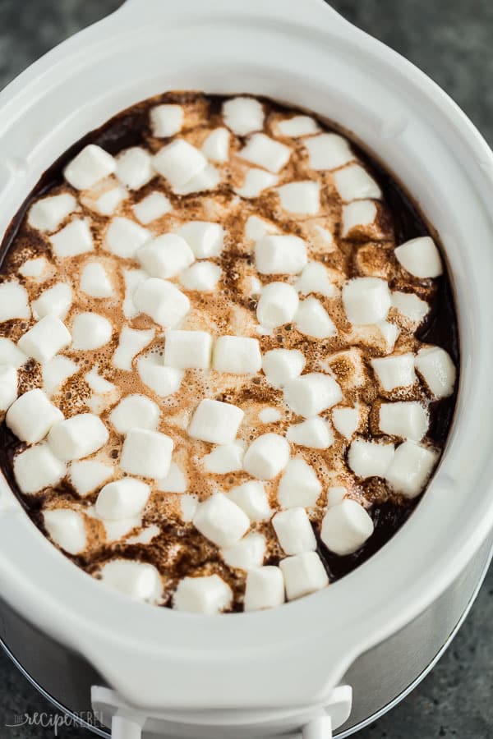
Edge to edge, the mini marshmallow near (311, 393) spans 1.1 cm.
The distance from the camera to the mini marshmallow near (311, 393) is 36.8 cm.
